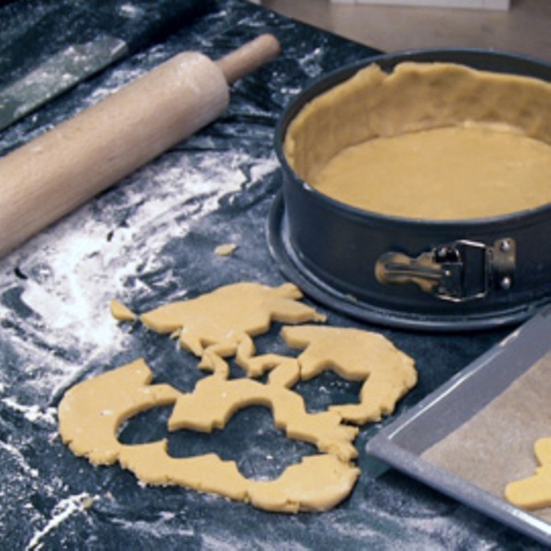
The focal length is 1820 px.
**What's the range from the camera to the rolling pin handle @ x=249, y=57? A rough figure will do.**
1495 mm.

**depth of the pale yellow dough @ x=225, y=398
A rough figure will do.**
1161 mm.

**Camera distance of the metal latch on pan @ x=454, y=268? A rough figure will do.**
1171 mm.

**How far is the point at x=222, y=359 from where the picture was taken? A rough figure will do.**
1205 mm.

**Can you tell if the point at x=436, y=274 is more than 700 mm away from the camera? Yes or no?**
Yes.

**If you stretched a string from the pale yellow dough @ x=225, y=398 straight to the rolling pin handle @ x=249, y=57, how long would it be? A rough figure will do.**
422 mm.

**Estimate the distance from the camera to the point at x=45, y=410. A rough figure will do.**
1180 mm.

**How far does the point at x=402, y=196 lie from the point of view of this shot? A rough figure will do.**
1273 mm.

